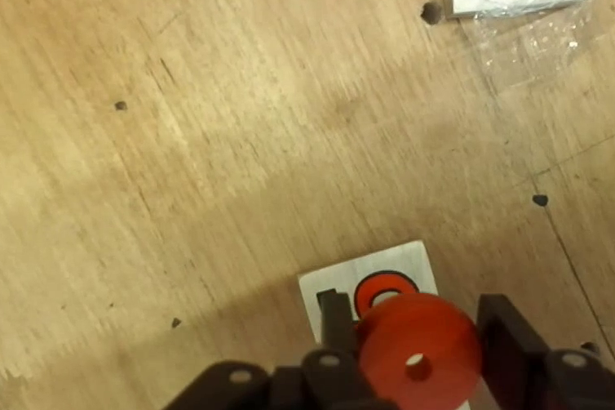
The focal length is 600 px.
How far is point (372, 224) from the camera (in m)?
0.252
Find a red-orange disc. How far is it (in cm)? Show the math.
Location: (416, 334)
Edge pixels: (385, 300), (458, 407)
Size in the image = sqrt((458 - 385)^2 + (407 - 300)^2) = 130 px
Actual size ≈ 3.5 cm
Depth = focal length * actual size / size in the image = 600 * 3.5 / 130 = 16.2 cm
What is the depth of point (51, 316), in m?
0.252
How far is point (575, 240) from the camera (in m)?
0.254
